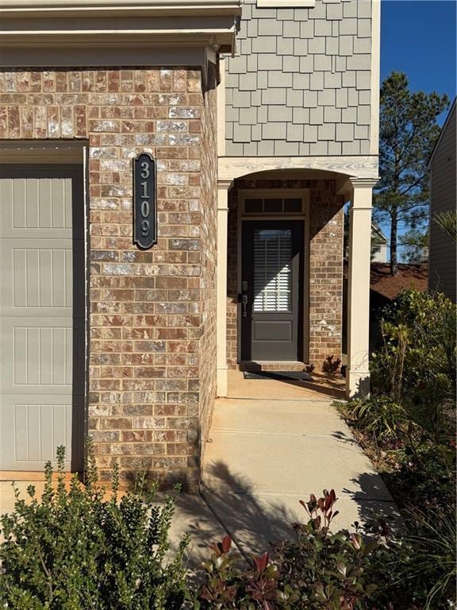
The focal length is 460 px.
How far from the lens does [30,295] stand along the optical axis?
3.47 meters

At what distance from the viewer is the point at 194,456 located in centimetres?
327

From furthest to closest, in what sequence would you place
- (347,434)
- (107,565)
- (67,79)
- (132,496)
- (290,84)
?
(290,84) → (347,434) → (67,79) → (132,496) → (107,565)

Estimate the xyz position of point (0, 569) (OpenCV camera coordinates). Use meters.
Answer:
(-1.07, 1.24, 2.15)

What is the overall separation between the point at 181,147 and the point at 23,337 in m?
1.85

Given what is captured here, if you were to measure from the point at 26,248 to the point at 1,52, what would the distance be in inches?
53.0

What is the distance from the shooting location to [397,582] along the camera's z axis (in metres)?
1.89

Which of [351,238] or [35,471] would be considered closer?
[35,471]

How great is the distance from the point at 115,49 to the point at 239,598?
3.29 metres

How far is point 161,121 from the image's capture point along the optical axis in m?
3.20

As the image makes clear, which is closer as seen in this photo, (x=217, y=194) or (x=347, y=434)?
(x=347, y=434)

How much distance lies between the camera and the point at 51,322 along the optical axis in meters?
3.47

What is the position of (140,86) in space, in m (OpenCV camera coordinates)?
(-0.61, -1.52, 3.19)

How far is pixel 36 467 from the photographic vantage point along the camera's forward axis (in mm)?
3514

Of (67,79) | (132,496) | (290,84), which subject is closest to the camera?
(132,496)

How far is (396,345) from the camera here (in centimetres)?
577

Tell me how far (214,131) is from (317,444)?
3339 mm

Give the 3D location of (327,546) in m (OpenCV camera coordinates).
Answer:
(0.41, 0.99, 1.89)

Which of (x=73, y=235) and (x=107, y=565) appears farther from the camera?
(x=73, y=235)

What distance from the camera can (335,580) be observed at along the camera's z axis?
1717mm

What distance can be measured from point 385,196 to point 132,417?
1530 cm

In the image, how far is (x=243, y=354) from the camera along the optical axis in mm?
7258

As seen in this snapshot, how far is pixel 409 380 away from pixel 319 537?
3.65 m
